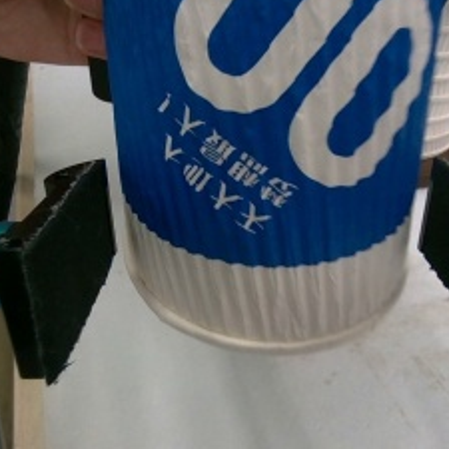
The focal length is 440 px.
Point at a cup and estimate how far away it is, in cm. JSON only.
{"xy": [270, 64], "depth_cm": 7.3}
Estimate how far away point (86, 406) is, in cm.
18.9
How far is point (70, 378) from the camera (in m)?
0.199
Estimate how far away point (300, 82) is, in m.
0.069
